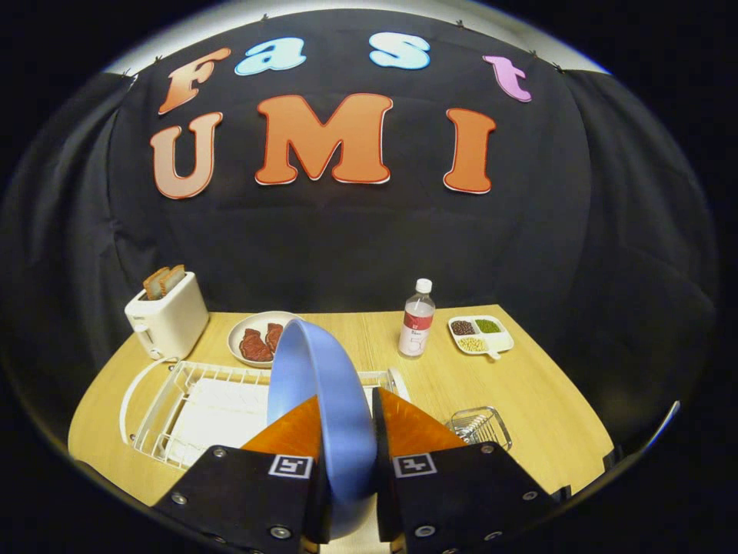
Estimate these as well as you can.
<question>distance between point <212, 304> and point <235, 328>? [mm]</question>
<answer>Approx. 299 millimetres.</answer>
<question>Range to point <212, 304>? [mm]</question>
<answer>Approx. 739 millimetres.</answer>
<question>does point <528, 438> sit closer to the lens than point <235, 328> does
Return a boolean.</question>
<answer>True</answer>
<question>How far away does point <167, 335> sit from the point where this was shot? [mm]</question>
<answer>Approx. 375 millimetres.</answer>
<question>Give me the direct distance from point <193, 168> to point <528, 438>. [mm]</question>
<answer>Approx. 1069 millimetres.</answer>
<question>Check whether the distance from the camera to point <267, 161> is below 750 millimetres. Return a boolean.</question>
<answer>True</answer>
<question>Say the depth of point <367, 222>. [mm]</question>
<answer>Approx. 660 millimetres.</answer>
